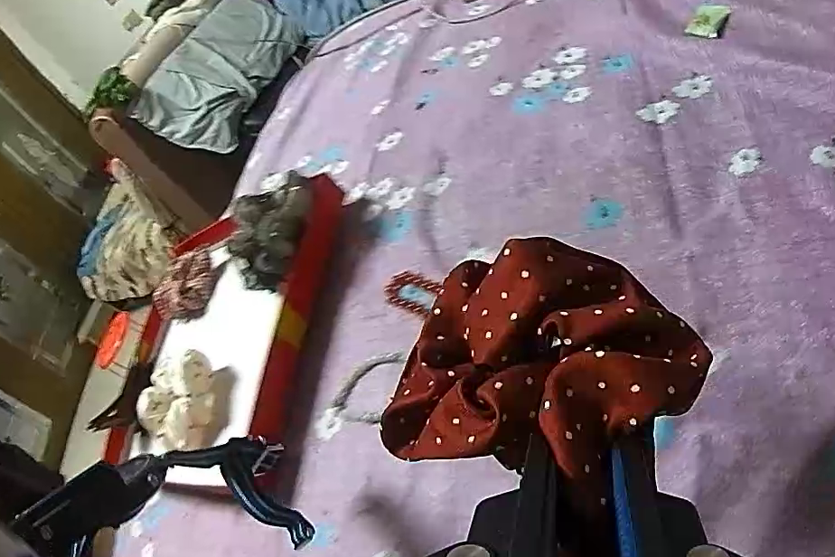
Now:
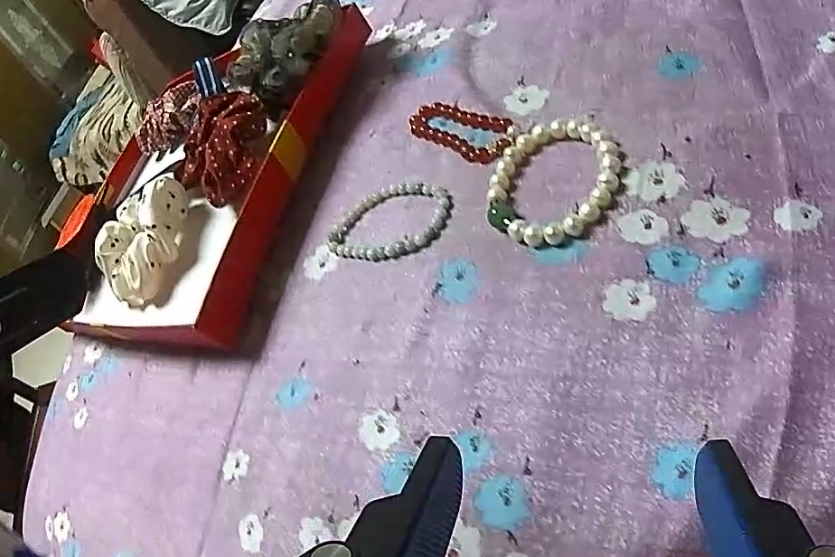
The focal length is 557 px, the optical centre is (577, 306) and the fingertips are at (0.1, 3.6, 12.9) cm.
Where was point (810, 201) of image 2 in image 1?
[714, 342]
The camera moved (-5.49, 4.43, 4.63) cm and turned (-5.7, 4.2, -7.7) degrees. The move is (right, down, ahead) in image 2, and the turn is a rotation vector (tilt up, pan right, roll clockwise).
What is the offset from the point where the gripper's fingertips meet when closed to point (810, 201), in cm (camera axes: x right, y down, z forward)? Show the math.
Same point in image 1: (714, 342)
Lens distortion: too large to triangulate
Depth ≈ 22.2 cm
Right of the camera ≈ 10.0 cm
Down from the camera ≈ -4.6 cm
Offset = (right, down, depth) - fingertips = (10.0, -4.6, 22.2) - (0.1, 3.6, 12.9) = (9.9, -8.2, 9.3) cm
Between the fingers? no
